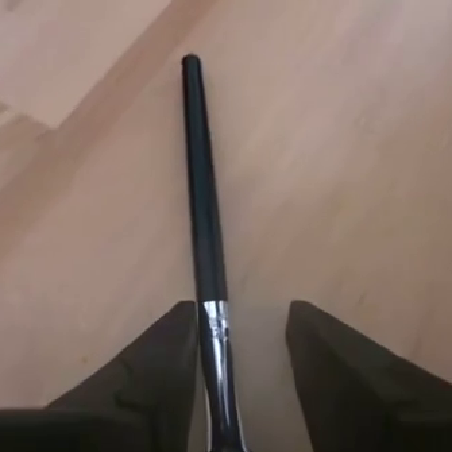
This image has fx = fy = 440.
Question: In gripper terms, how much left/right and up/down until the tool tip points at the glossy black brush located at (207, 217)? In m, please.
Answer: left by 0.010 metres and up by 0.021 metres

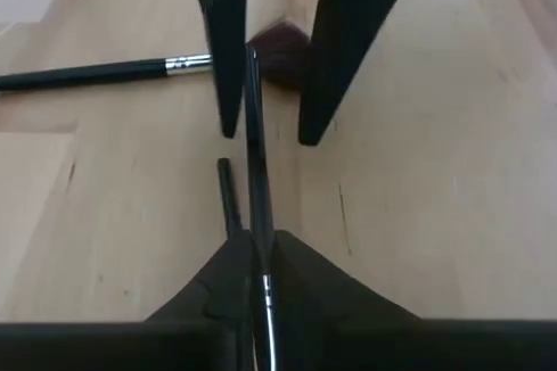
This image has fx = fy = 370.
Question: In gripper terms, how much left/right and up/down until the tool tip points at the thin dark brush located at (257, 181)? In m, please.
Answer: left by 0.000 metres and up by 0.011 metres

